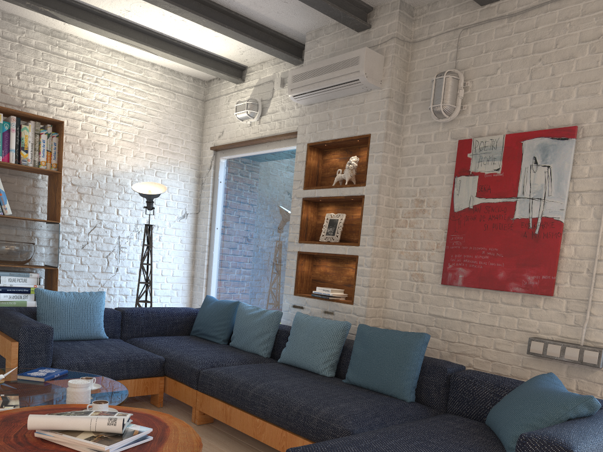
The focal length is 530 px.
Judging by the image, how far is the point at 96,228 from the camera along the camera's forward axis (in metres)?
5.30

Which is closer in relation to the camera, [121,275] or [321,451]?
[321,451]

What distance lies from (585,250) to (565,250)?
107 millimetres

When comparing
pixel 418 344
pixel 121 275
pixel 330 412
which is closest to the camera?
pixel 330 412

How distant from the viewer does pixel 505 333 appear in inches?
126

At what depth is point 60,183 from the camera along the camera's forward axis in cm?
471

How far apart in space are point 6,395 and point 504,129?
10.4ft

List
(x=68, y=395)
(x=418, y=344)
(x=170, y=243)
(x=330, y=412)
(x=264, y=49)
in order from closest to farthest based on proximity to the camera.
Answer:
(x=68, y=395)
(x=330, y=412)
(x=418, y=344)
(x=264, y=49)
(x=170, y=243)

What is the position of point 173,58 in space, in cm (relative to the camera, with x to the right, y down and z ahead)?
(-116, -149, 515)

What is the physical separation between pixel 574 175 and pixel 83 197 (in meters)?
4.23

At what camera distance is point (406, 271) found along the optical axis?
12.6 ft

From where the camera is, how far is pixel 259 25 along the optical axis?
460 centimetres

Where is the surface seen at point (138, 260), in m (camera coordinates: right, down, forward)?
(-1.72, 0.37, 5.58)

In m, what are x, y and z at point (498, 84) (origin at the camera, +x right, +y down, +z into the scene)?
(1.23, -0.87, 3.51)

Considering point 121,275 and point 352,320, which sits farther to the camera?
point 121,275

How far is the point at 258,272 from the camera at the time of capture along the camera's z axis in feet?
17.3

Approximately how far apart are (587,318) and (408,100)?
1.98 m

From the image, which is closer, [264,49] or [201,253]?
[264,49]

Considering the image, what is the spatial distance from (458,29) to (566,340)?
7.06ft

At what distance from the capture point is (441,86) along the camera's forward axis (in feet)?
11.9

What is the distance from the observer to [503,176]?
3350 mm

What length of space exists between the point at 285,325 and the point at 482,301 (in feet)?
5.28

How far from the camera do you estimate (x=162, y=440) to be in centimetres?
193
